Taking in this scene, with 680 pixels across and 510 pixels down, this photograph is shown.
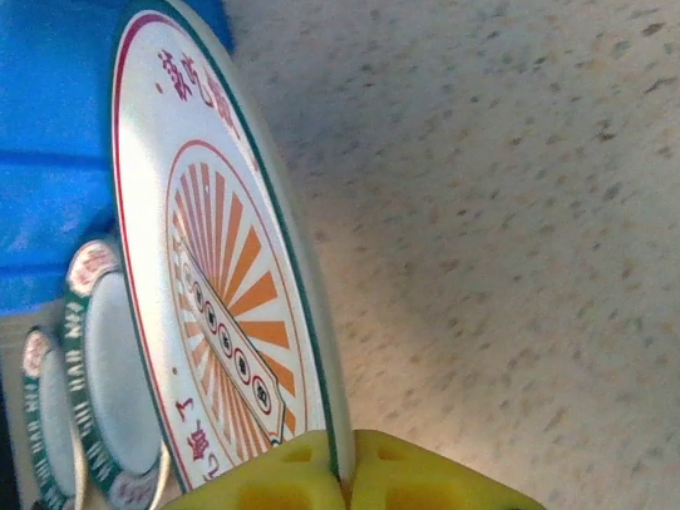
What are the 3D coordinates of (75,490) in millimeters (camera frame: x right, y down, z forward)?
(-225, 201, 407)

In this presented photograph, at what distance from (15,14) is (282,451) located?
6.28 inches

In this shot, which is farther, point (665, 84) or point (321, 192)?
point (321, 192)

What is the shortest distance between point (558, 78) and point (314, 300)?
87 millimetres

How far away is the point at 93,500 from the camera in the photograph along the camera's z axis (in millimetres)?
406

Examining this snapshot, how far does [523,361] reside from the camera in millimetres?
125

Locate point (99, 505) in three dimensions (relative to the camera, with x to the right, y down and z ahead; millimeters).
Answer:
(-200, 209, 397)

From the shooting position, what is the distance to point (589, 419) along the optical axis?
0.114m

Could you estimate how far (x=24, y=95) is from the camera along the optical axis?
188 millimetres

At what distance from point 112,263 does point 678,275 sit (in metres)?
0.302

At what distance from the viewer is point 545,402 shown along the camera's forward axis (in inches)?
4.79

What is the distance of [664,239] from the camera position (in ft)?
0.336

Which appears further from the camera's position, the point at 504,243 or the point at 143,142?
the point at 143,142

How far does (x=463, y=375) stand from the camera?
13.9 centimetres

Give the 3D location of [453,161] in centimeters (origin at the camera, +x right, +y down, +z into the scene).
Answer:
(3.2, -2.6, 13.9)

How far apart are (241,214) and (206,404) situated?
0.095 m

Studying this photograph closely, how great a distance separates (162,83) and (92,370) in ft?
0.949

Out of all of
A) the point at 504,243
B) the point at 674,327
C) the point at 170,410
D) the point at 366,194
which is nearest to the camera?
the point at 674,327

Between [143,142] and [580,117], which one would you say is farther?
[143,142]

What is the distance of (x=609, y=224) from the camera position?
11.0cm

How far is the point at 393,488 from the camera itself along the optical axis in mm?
68

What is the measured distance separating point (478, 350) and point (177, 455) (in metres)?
0.140

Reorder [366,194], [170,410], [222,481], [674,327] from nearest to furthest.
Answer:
[222,481] → [674,327] → [366,194] → [170,410]
